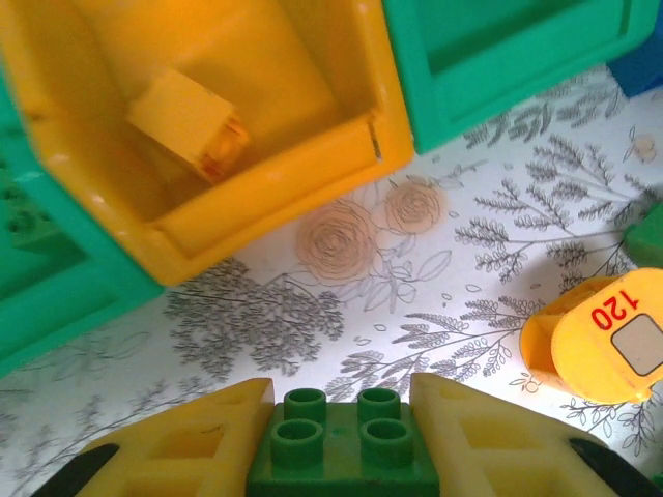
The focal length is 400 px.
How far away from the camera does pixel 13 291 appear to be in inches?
7.82

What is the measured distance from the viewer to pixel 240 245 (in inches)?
6.69

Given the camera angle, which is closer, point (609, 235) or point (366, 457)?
point (366, 457)

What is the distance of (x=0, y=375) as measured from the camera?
16.6cm

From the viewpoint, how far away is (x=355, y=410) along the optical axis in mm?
90

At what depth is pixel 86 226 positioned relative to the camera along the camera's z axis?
0.141 meters

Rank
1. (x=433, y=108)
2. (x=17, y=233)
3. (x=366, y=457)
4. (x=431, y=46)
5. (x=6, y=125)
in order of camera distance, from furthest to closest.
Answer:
1. (x=431, y=46)
2. (x=17, y=233)
3. (x=433, y=108)
4. (x=6, y=125)
5. (x=366, y=457)

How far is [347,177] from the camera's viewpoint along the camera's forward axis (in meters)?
0.167

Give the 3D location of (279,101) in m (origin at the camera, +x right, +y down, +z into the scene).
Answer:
(-0.029, -0.076, 0.209)

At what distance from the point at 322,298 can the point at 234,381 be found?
5.6 cm

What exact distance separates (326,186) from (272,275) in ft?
0.183

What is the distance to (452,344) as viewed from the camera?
18.7cm

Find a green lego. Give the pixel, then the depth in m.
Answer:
(342,456), 0.073 m

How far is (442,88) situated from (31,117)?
146 mm

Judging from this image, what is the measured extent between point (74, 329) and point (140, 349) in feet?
0.113

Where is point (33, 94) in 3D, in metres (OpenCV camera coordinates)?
(-0.098, -0.050, 0.130)

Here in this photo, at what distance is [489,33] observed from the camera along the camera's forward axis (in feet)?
0.693

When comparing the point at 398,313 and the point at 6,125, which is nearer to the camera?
the point at 6,125

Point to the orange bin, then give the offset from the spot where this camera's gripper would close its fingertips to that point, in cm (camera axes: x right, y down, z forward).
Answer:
[259,223], offset (-3.3, -4.5, 7.2)
